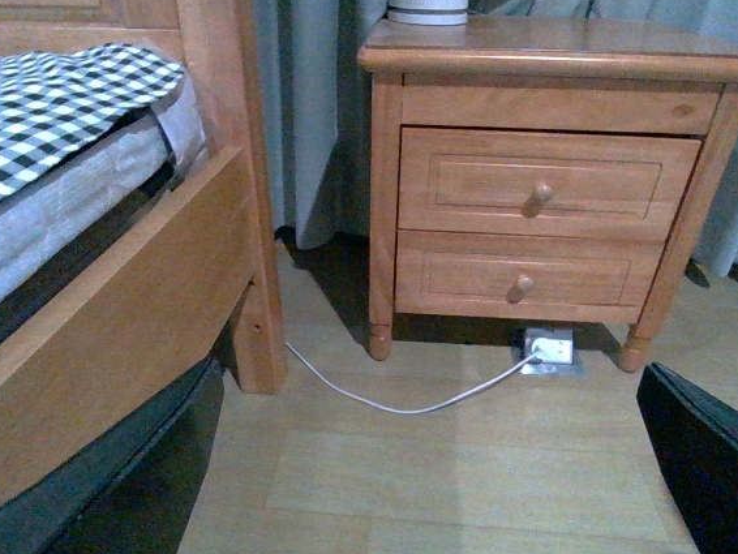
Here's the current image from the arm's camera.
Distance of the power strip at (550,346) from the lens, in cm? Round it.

around 84 cm

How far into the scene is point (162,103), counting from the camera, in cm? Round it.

around 46 cm

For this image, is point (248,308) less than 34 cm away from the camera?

no

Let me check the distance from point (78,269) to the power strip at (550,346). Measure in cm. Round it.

around 70 cm

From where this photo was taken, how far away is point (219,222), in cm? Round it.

around 52 cm

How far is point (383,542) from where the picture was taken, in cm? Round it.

around 60 cm

